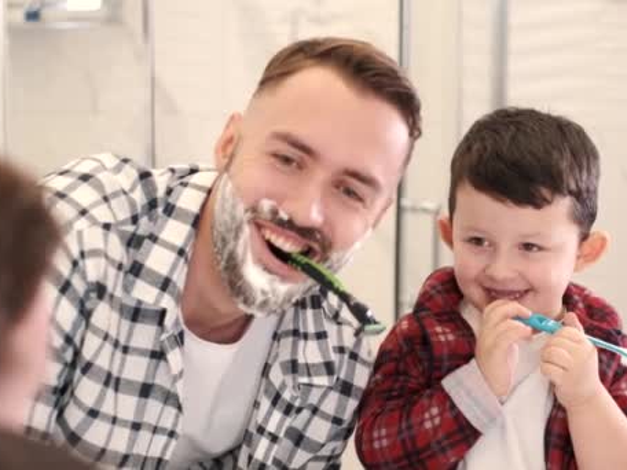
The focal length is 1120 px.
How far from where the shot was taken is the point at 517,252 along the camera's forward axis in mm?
1199

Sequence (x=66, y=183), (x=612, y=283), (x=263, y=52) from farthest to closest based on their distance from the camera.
(x=263, y=52), (x=612, y=283), (x=66, y=183)

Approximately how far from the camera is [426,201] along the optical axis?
200cm

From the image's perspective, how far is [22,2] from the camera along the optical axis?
85.6 inches

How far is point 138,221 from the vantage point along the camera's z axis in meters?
1.22

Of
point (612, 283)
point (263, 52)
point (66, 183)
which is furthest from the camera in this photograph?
point (263, 52)

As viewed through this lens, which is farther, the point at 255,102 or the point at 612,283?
the point at 612,283

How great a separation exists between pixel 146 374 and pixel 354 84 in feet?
1.24

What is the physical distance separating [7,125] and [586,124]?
1.06m

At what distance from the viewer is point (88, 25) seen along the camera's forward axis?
7.30 feet

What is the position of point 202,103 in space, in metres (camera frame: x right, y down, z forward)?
(-0.22, -0.27, 2.27)

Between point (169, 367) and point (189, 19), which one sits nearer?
point (169, 367)

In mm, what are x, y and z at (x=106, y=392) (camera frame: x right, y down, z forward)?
(-218, 166, 1178)

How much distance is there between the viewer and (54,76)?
2.26 m

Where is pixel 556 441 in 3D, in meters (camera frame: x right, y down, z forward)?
(0.25, 0.22, 1.18)

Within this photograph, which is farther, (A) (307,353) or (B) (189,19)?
(B) (189,19)

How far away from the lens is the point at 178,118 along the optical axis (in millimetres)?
2265

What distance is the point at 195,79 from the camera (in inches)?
89.2

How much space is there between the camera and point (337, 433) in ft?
4.26

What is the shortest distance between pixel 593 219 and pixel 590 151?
3.0 inches

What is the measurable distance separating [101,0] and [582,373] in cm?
141

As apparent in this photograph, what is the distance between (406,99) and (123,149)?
3.84 ft

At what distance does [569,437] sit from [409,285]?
0.95m
